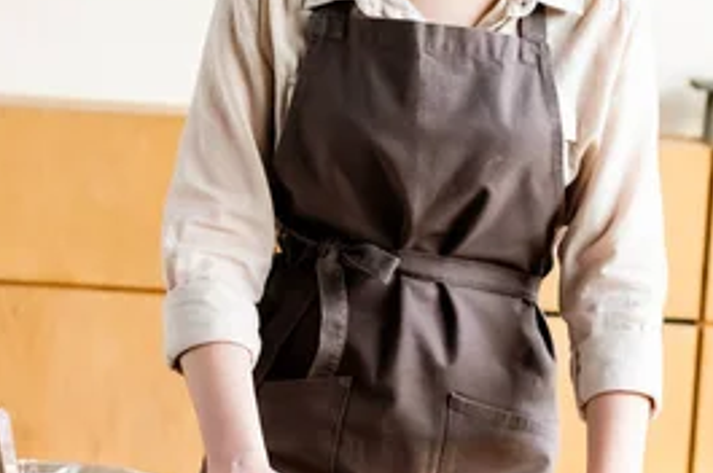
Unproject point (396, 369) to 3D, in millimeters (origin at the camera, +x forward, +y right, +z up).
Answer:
(2002, 40, -132)

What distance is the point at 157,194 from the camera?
138 inches

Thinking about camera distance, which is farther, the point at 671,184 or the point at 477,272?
the point at 671,184

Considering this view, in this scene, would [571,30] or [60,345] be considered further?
[60,345]

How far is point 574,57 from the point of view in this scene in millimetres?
1993

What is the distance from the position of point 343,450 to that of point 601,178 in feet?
1.23

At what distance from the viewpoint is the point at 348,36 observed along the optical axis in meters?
1.99

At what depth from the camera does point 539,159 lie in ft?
6.57

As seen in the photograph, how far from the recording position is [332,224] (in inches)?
79.0

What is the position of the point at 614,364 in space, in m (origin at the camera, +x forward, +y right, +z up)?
(1.91, 0.25, -0.12)

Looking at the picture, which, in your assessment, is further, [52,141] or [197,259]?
[52,141]

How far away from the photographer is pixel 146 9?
387 cm

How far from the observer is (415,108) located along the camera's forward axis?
6.57 ft

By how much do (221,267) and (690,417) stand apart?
1.86 metres

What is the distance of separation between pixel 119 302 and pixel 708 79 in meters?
1.23

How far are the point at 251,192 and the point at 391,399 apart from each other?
10.0 inches

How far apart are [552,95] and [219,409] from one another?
1.56 feet

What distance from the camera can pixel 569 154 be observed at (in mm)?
2010

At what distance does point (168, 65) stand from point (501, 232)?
195 cm

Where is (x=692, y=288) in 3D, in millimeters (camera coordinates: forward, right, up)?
(3546, 594, -93)

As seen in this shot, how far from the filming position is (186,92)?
12.8ft
